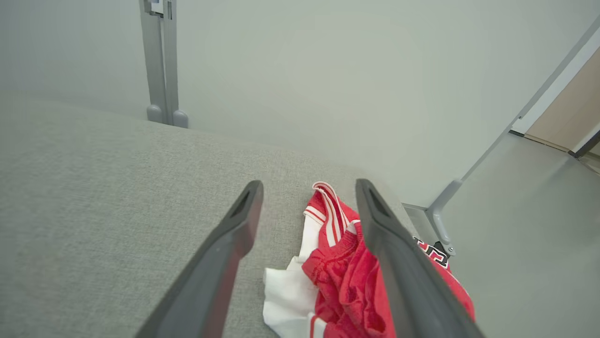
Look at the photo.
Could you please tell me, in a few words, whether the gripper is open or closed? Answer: It is open.
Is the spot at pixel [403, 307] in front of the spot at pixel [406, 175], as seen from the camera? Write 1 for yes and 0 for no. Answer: 1
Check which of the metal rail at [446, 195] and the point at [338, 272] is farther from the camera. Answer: the metal rail
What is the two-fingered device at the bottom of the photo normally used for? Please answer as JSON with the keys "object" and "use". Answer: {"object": "gripper", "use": "grasping and holding objects"}
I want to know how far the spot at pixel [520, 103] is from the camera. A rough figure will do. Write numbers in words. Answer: six hundred fifty-four millimetres
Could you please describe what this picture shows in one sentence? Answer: A gripper's two dark fingers point toward crumpled red and white fabric lying on a grey surface, with pale panels behind it.
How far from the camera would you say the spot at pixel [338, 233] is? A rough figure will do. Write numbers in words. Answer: two hundred sixty-one millimetres
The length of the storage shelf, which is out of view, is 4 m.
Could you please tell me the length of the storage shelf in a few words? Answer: 4 m
